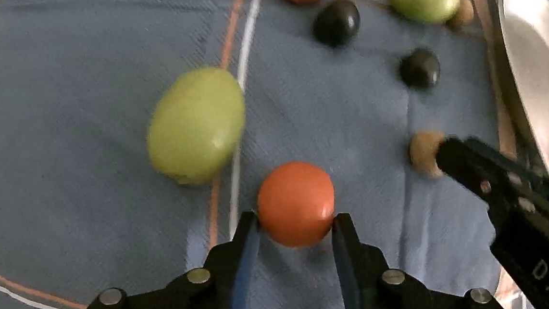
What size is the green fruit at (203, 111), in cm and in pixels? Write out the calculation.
True span ≈ 5.1 cm
Edges: (169, 176), (226, 70)
Span in the image = √((226 - 169)² + (176 - 70)²) = 120 px
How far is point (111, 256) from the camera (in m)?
0.120
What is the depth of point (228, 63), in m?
0.151
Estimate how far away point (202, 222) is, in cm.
13.5
